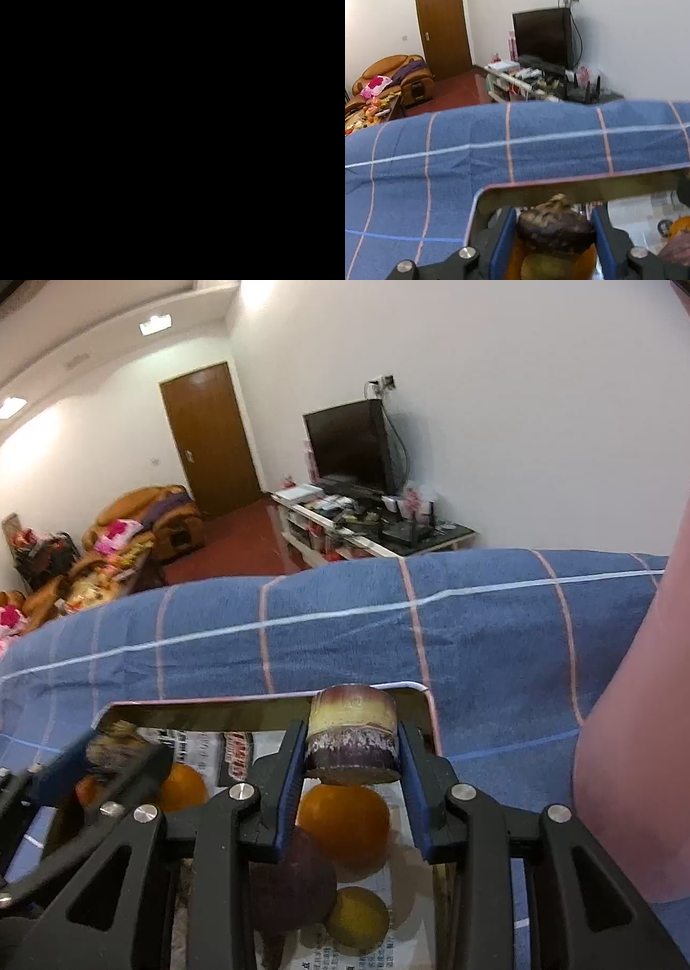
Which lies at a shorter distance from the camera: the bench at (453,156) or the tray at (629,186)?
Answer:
tray
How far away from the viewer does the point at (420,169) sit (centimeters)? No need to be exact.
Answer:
21
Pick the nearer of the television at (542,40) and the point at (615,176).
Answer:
point at (615,176)
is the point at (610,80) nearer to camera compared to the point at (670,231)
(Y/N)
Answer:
N
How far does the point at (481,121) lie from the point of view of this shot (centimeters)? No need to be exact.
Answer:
22
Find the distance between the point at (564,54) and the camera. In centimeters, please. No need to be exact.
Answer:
137
